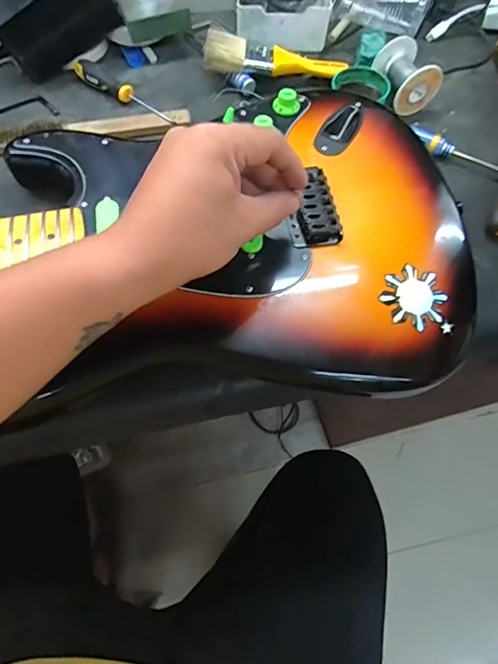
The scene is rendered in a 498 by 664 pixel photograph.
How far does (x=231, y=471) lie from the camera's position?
103.5 cm

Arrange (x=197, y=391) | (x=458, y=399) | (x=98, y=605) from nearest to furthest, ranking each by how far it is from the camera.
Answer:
(x=197, y=391)
(x=98, y=605)
(x=458, y=399)

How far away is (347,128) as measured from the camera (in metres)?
0.42

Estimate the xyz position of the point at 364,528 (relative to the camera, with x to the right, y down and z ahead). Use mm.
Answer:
(141, 240, 540)

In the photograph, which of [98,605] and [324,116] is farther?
[98,605]

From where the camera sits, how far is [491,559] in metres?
0.73

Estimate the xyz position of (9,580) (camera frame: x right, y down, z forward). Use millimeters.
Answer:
(-265, 274, 489)

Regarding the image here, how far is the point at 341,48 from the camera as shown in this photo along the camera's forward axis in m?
0.54

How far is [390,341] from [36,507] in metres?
0.46

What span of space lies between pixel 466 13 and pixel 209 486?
95.9 centimetres

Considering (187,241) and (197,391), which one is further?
(197,391)

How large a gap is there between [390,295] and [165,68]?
398mm

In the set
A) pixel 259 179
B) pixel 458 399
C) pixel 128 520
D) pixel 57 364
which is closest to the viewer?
pixel 57 364

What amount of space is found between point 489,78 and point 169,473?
0.91m

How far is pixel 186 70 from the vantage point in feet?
1.72

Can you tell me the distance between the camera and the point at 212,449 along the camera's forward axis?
1035mm

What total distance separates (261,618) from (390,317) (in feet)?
1.20

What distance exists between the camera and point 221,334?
1.089 feet

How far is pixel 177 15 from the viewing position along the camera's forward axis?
497 mm

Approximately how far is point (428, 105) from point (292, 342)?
36.0 cm

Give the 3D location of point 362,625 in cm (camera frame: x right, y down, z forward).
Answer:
(12.3, 31.7, 47.8)

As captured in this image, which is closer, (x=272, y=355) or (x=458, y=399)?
(x=272, y=355)

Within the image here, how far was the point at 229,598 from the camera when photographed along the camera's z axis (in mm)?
496
